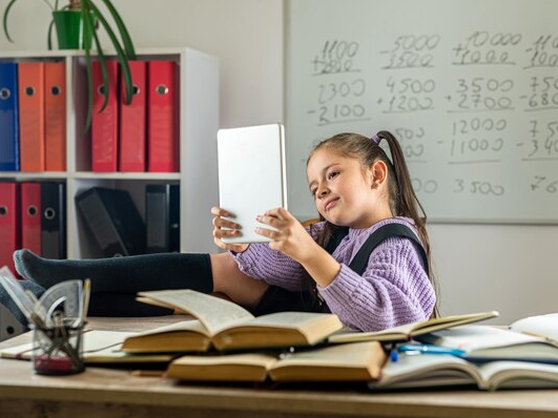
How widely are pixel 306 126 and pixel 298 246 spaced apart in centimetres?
172

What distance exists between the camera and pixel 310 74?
318cm

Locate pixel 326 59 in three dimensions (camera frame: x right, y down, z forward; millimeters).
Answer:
(170, -537, 3162)

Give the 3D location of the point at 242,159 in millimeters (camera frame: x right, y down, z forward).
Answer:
(-71, -97, 1711)

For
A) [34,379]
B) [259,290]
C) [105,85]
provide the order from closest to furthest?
[34,379] → [259,290] → [105,85]

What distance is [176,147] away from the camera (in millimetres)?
3012

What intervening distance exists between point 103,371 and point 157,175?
1.83 m

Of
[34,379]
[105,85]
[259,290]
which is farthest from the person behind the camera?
[105,85]

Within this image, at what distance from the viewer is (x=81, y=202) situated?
9.97 feet

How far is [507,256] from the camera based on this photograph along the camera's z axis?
120 inches

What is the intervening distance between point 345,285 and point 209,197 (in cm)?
166

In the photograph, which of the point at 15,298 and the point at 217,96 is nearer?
the point at 15,298

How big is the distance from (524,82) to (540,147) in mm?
229

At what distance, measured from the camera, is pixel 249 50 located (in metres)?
3.24

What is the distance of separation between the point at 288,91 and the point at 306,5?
0.31 meters

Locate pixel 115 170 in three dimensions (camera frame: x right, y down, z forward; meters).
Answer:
(-0.56, -0.13, 3.04)

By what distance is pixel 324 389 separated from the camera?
110 centimetres

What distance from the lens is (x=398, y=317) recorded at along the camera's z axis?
5.44 feet

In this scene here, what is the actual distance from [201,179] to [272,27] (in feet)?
2.04

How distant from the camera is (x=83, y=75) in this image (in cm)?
308

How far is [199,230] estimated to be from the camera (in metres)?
3.09

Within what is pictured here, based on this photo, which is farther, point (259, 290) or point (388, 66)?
point (388, 66)
